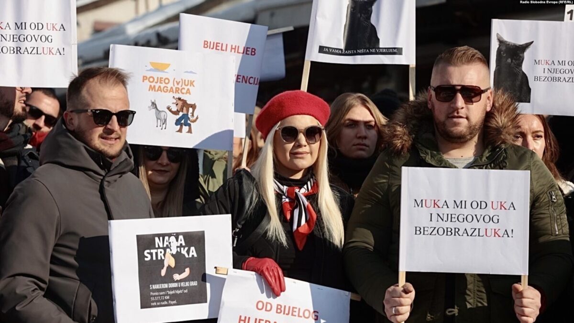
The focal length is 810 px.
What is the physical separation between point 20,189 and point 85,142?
16.8 inches

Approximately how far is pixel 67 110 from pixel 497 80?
9.14 ft

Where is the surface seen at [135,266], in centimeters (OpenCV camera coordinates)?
(-72, 50, 387)

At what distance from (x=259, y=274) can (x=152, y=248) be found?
0.56 metres

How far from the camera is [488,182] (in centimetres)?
391

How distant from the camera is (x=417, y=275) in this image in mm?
4105

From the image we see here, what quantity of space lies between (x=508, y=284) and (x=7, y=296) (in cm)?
236

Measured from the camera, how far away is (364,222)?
422 centimetres

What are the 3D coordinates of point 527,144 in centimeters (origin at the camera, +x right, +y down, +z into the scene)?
(155, -11, 522)

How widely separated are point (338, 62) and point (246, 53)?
0.65 metres

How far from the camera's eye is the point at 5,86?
519 cm

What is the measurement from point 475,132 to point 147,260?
1776 mm

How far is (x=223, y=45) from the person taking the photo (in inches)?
222

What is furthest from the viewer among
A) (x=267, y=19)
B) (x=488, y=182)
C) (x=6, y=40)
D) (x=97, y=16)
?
(x=97, y=16)

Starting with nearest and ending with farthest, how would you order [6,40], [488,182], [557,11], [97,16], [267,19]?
[488,182] < [6,40] < [557,11] < [267,19] < [97,16]

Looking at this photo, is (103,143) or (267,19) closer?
(103,143)

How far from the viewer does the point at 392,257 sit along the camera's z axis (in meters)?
4.17

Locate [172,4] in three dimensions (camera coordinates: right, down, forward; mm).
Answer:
(-1572, -2153, 11133)

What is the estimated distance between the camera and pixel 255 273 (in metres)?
4.09

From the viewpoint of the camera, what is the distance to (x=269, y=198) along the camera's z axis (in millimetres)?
4332

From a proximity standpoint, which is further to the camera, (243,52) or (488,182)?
(243,52)

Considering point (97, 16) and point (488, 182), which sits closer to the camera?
point (488, 182)

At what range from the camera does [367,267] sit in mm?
4082
